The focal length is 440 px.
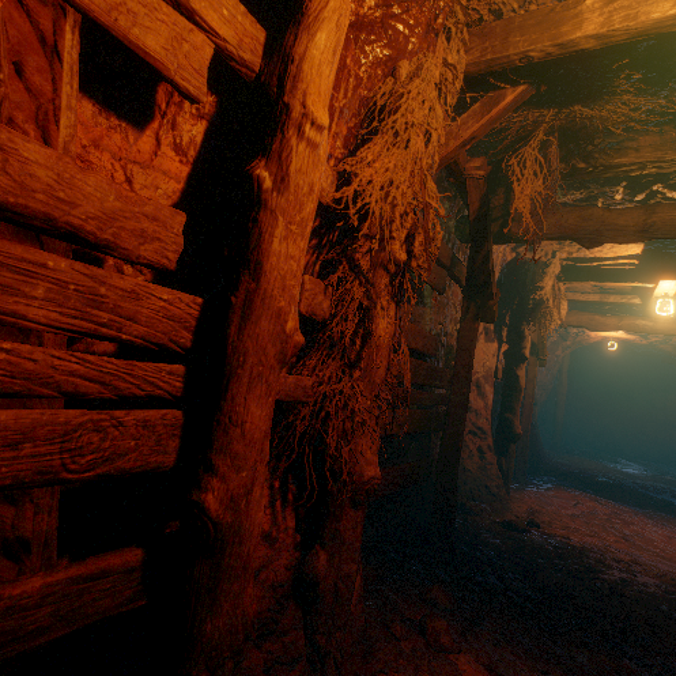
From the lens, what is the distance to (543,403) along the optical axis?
18395 mm

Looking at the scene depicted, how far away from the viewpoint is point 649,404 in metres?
21.2

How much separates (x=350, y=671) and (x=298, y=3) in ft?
12.0

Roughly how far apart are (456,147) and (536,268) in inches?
213

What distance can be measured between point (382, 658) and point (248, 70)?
11.5 feet

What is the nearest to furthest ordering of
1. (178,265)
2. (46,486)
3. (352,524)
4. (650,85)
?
(46,486)
(178,265)
(352,524)
(650,85)

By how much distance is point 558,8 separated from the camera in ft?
9.20

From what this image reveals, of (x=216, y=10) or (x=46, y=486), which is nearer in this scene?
(x=46, y=486)

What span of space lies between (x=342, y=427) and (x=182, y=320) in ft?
4.36

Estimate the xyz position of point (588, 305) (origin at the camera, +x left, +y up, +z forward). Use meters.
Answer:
(-6.49, 0.90, 12.04)

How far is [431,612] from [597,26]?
13.3ft

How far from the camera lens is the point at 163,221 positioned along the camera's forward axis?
1.59 m

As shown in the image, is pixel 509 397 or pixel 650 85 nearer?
pixel 650 85

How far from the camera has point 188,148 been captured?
1.93m

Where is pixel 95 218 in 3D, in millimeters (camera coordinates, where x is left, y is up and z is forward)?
(803, 398, 1355)

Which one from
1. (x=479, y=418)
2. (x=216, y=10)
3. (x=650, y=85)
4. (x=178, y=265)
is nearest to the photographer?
(x=216, y=10)

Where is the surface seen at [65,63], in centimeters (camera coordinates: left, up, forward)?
(88, 89, 129)

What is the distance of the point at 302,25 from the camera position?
1.90m

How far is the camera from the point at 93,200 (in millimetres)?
1341

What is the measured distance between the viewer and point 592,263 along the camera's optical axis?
8371mm

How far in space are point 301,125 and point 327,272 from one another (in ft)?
4.28

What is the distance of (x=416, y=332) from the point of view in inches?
166

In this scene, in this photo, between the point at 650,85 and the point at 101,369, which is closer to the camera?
the point at 101,369
